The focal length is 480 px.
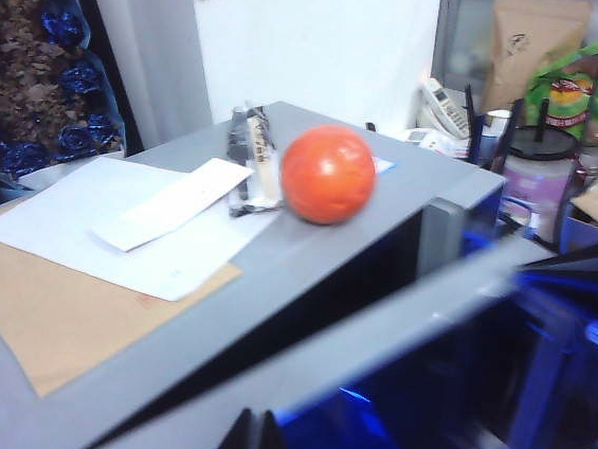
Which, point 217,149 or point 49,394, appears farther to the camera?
point 217,149

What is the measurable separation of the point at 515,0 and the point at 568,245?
0.558 meters

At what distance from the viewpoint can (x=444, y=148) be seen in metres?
0.990

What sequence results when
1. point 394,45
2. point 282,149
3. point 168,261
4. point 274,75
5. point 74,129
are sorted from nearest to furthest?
point 168,261 → point 282,149 → point 74,129 → point 274,75 → point 394,45

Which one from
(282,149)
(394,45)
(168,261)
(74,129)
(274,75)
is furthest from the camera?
(394,45)

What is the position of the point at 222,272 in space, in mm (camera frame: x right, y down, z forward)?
(-55, 35, 345)

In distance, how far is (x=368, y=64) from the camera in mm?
930

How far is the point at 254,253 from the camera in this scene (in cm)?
36.5

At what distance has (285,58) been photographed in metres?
0.776

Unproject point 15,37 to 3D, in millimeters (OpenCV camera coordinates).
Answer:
(-339, -223, 580)

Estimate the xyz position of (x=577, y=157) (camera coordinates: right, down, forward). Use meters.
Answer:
(0.496, -0.120, 0.855)

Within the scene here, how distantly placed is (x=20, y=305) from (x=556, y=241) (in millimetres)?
718

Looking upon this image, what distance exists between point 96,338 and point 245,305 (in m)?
0.092

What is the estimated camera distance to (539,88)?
36.51 inches

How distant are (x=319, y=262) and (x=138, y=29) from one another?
1.951 feet

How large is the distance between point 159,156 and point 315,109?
1.408 feet

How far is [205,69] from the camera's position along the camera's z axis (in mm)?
681

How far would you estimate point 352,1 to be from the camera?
836 millimetres

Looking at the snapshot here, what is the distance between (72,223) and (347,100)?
64.2cm

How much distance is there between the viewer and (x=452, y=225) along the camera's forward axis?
42.0 cm

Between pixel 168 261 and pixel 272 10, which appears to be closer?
pixel 168 261

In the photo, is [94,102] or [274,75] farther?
[274,75]

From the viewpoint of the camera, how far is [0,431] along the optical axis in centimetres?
25.0
